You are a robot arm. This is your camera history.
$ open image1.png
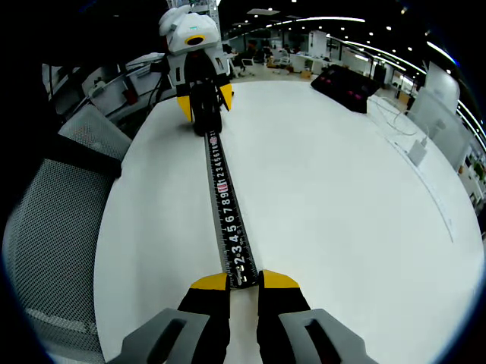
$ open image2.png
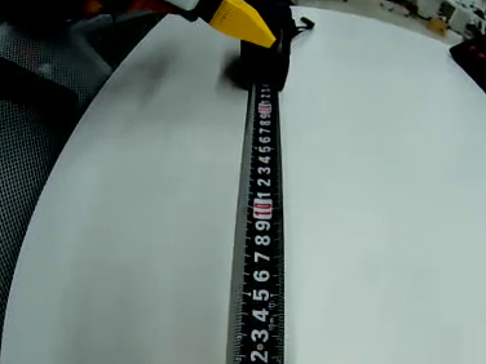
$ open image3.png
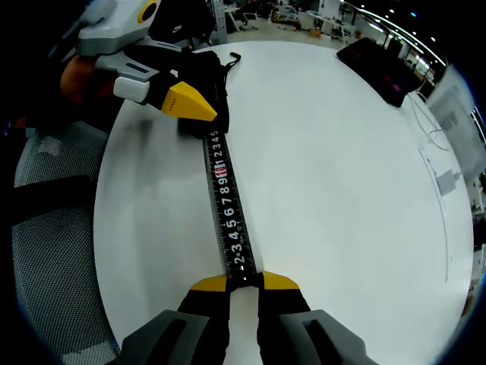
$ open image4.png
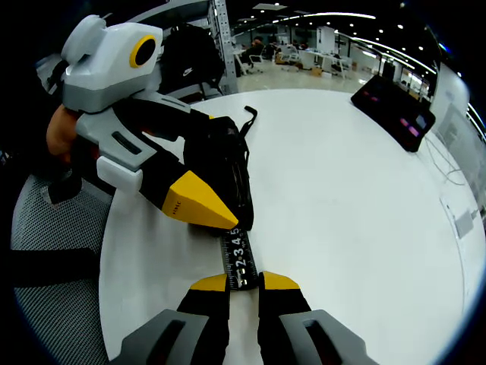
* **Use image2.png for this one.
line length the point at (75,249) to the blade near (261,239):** 12.7 centimetres
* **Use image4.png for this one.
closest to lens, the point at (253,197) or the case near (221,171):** The case near (221,171)
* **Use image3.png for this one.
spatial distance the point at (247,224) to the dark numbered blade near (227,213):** 2.7 centimetres
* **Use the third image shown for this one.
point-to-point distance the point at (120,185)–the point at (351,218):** 27.9 centimetres
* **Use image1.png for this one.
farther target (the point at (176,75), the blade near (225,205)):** The point at (176,75)
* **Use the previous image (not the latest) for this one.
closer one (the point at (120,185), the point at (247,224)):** The point at (247,224)
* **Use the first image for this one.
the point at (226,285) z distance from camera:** 8.1 centimetres
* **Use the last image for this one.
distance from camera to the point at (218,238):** 15.5 centimetres
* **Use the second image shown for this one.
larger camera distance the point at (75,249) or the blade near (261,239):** The point at (75,249)
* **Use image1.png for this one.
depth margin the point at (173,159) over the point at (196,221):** 7.1 centimetres
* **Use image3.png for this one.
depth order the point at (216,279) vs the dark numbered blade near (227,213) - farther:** The dark numbered blade near (227,213)
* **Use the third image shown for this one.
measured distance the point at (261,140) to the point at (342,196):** 10.6 centimetres
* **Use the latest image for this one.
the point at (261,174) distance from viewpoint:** 19.6 centimetres
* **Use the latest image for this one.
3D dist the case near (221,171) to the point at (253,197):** 6.8 centimetres
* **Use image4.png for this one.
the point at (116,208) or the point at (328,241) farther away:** The point at (116,208)
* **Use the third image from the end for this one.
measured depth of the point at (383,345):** 11.3 centimetres
